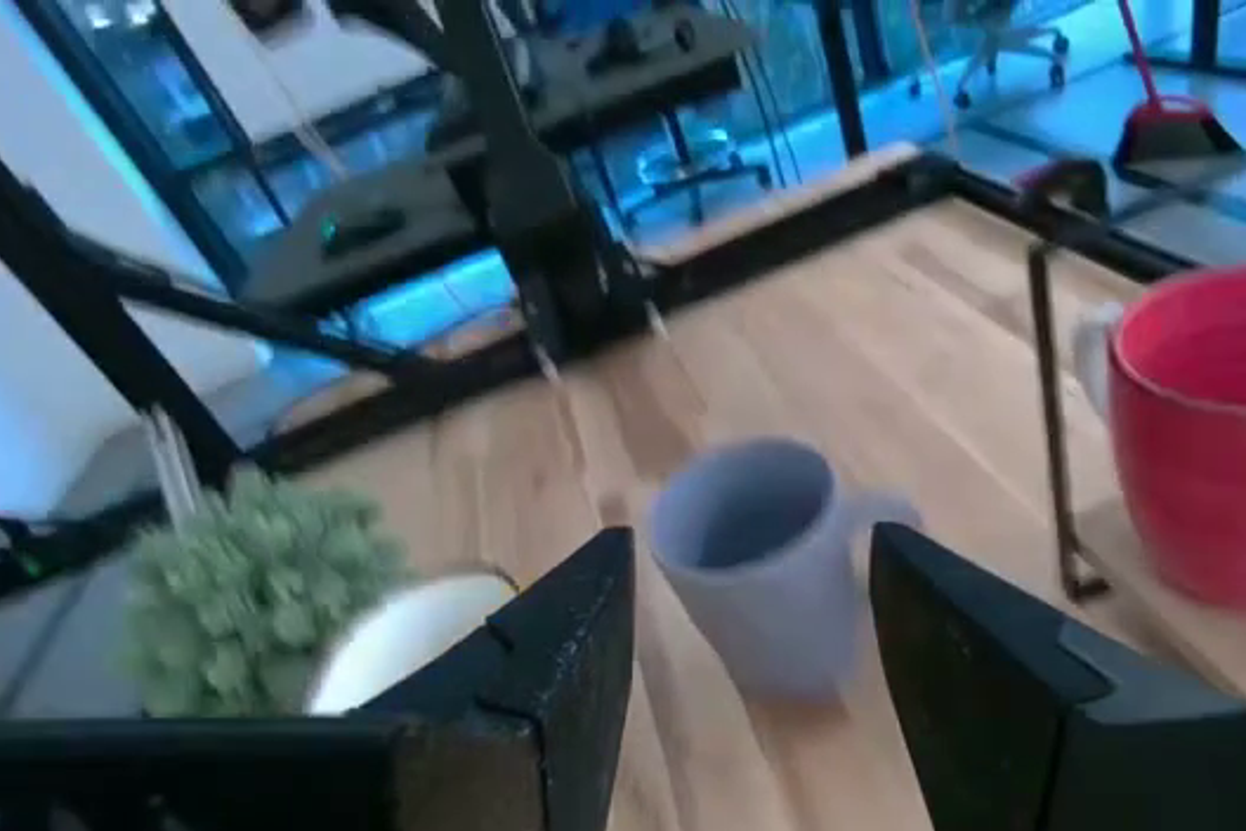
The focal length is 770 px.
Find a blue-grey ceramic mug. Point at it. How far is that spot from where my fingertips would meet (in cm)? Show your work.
Where the fingertips would meet: pixel (759, 557), depth ≈ 10.9 cm
Blue-grey ceramic mug: pixel (756, 520), depth ≈ 38.2 cm
Forward = object depth - fingertip depth = 38.2 - 10.9 = 27.3 cm
Right of the fingertips ≈ 2.5 cm
Down from the fingertips ≈ 2.8 cm
Straight-line distance = √(forward² + right² + down²) = √(27.3² + 2.5² + 2.8²) = 27.6 cm
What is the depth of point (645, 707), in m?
0.386
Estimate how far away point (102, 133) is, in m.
3.013
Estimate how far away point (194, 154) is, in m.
3.137
